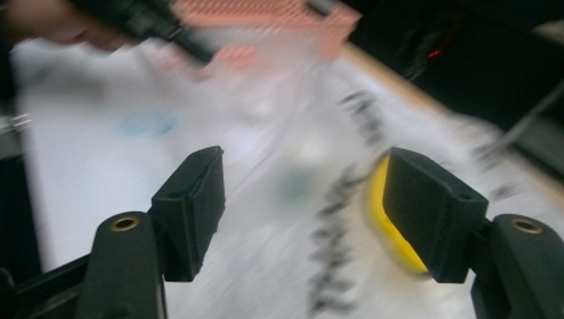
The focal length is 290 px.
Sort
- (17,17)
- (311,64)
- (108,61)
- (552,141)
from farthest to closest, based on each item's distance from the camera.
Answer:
(552,141)
(311,64)
(108,61)
(17,17)

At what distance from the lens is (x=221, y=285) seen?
21.1 centimetres

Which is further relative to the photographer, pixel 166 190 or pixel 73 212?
pixel 73 212

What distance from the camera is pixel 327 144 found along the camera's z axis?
0.356 metres

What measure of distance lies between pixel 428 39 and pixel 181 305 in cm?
202.3

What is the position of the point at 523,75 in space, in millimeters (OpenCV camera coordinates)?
(1160, -404, 1375)

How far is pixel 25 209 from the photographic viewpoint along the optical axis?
8.65 inches

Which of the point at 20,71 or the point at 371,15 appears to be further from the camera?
the point at 371,15

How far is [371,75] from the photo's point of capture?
552mm

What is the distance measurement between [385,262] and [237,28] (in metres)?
0.318

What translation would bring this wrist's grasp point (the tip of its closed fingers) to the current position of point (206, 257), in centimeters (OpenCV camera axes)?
(-6.6, 6.9, 11.0)

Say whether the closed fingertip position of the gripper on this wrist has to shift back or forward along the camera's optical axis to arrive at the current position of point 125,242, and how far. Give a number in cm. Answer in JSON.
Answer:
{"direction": "back", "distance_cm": 5.2}

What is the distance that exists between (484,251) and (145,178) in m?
0.260

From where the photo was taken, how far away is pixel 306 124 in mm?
377

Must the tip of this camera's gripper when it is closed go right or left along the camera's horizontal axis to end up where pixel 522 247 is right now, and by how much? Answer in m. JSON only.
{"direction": "right", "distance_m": 0.040}

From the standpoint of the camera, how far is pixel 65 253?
0.203 metres

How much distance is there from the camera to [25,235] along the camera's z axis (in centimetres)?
20.6

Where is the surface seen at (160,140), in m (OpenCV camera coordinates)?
(-0.126, -0.020, 0.301)

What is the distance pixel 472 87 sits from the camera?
5.336ft

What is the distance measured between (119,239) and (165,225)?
1.1 centimetres

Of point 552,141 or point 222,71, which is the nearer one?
point 222,71

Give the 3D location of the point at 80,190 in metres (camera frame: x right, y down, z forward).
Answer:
(-0.168, 0.026, 0.240)

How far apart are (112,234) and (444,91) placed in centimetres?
209.1

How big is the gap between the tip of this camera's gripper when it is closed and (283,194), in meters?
0.175

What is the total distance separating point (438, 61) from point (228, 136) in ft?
6.419

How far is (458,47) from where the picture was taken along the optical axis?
1.707 meters

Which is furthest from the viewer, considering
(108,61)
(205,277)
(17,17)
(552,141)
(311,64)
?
(552,141)
